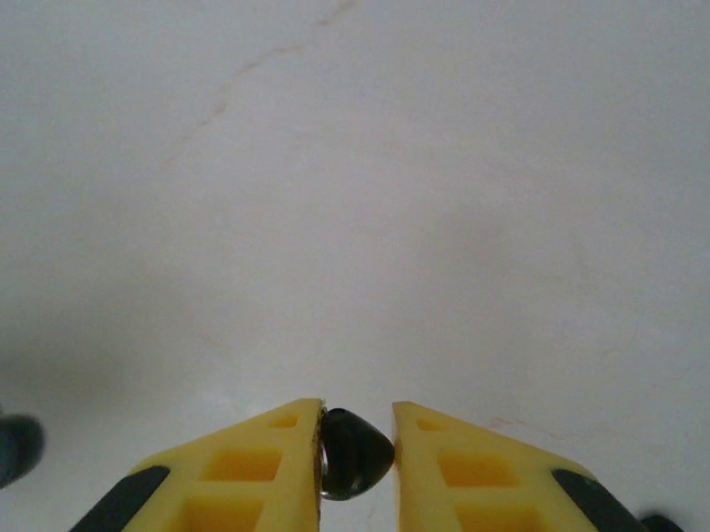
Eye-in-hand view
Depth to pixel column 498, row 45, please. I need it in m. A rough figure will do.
~0.15 meters

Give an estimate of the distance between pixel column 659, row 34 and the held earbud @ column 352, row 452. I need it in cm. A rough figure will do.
~16 centimeters

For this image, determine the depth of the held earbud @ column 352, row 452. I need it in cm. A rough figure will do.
~9 centimeters

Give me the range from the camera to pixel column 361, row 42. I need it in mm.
~163 millimeters

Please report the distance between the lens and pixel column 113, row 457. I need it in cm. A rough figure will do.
~20 centimeters

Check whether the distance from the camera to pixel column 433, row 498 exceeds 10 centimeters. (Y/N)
N

